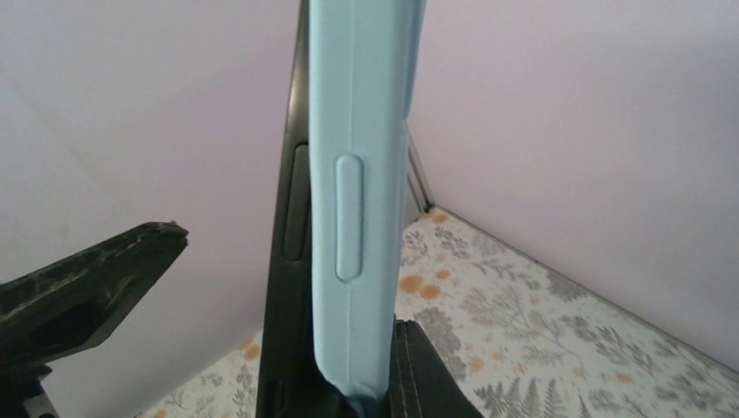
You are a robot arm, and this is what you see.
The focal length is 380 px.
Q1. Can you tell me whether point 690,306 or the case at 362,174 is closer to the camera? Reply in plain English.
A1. The case at 362,174, I think.

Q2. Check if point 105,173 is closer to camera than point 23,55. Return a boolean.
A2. false

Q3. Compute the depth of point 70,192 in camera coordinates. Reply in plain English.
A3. Somewhere near 497mm.

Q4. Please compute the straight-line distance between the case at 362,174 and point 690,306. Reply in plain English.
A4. That's roughly 460mm.

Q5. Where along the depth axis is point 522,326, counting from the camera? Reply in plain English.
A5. Maybe 477mm.

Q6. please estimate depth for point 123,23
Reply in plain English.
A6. It's about 458mm away.

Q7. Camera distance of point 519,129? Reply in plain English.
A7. I'd say 429mm.

